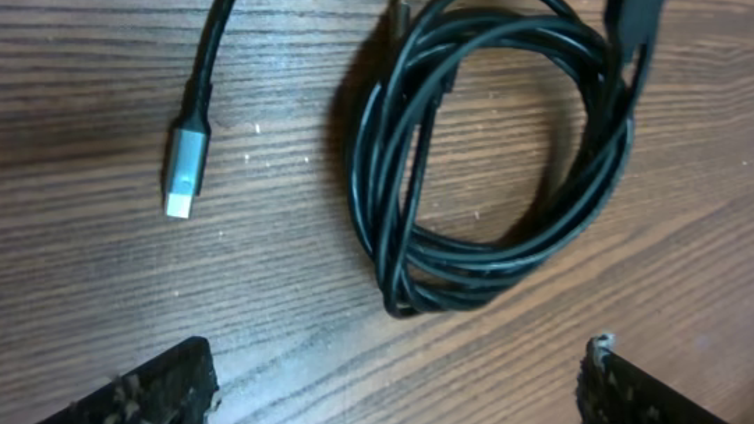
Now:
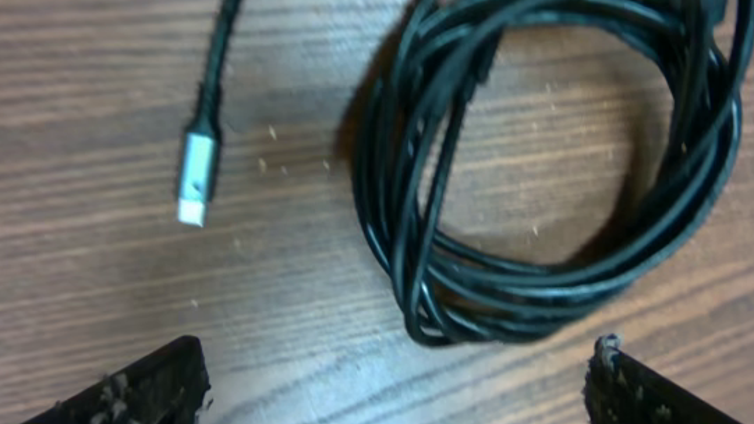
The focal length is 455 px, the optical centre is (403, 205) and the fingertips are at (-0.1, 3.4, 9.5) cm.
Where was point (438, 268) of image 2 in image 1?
[409, 250]
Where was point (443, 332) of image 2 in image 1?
[411, 305]
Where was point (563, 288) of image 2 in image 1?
[503, 261]
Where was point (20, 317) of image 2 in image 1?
out of view
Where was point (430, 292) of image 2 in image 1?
[405, 270]
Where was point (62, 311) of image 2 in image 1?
[31, 311]
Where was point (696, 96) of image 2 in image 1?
[609, 112]
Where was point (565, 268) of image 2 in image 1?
[503, 245]
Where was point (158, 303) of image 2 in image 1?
[137, 296]
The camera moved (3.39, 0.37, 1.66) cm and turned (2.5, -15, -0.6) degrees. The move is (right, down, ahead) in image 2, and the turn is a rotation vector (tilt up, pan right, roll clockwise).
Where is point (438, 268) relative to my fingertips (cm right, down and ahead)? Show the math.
Same point in image 1: (409, 250)
Lens distortion: small
Without the rotation = (409, 250) rotated by (-2.5, 15, 0.6) degrees = (531, 273)
Shift in x = 531 − 438 = 93 px
Pixels from centre = 531 − 403 = 128 px
Depth = (focal length × move right − pixels from centre × move ahead) / shift = (455 × 3.39 − 128 × 1.66) / 93 = (1542.45 − 212.48) / 93 = 1329.97 / 93 = 14.3 cm
Right of the camera = (x − centre x) × depth / focal length = (438 − 403) × 14.3 / 455 = 1.1 cm
Down from the camera = (y − centre y) × depth / focal length = (268 − 205) × 14.3 / 455 = 2.0 cm
Offset = (right, down, depth) − fingertips = (1.1, 2.0, 14.3) − (-0.1, 3.4, 9.5) = (1.2, -1.4, 4.8) cm
Between the fingers? no
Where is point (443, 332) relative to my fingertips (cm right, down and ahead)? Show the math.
Same point in image 1: (411, 305)
Lens distortion: small
Without the rotation = (411, 305) rotated by (-2.5, 15, 0.6) degrees = (533, 331)
Shift in x = 533 − 443 = 90 px
Pixels from centre = 533 − 403 = 130 px
Depth = (focal length × move right − pixels from centre × move ahead) / shift = (455 × 3.39 − 130 × 1.66) / 90 = (1542.45 − 215.8) / 90 = 1326.65 / 90 = 14.7 cm
Right of the camera = (x − centre x) × depth / focal length = (443 − 403) × 14.7 / 455 = 1.3 cm
Down from the camera = (y − centre y) × depth / focal length = (332 − 205) × 14.7 / 455 = 4.1 cm
Offset = (right, down, depth) − fingertips = (1.3, 4.1, 14.7) − (-0.1, 3.4, 9.5) = (1.4, 0.7, 5.2) cm
Between the fingers? no
